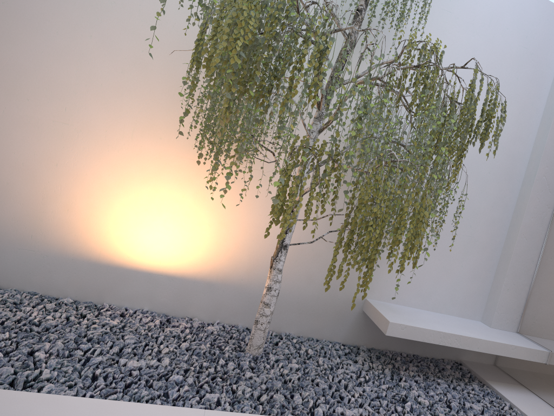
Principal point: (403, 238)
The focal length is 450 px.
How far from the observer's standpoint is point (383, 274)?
3912 mm

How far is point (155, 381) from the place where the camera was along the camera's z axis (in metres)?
2.31

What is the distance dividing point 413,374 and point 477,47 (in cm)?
278

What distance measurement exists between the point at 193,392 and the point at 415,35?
2234mm

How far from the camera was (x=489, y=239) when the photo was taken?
13.8ft

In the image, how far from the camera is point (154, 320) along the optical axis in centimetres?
317

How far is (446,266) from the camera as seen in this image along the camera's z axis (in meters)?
4.10

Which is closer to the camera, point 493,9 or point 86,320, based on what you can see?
point 86,320

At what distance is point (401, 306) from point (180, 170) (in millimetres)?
2050

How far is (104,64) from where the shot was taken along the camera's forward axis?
3.06m

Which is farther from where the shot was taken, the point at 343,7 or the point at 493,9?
the point at 493,9

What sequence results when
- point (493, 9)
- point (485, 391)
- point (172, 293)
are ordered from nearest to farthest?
point (172, 293)
point (485, 391)
point (493, 9)

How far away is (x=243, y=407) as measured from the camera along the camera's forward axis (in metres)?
2.31

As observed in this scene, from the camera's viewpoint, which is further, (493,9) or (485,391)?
(493,9)

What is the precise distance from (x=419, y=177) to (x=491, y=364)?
8.77ft

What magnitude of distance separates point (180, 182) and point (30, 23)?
4.28ft

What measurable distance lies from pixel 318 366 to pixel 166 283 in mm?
1298

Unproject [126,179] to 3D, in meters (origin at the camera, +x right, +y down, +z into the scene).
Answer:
(-1.96, -0.42, 3.19)

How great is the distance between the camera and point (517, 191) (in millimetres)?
4250

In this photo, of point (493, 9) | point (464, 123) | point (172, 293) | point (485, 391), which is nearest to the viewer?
point (464, 123)

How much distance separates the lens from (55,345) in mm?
2407

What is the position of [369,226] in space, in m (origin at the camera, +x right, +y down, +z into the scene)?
(-0.18, -0.06, 2.27)

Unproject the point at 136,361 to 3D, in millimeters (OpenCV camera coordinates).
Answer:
(-1458, 669, 2491)
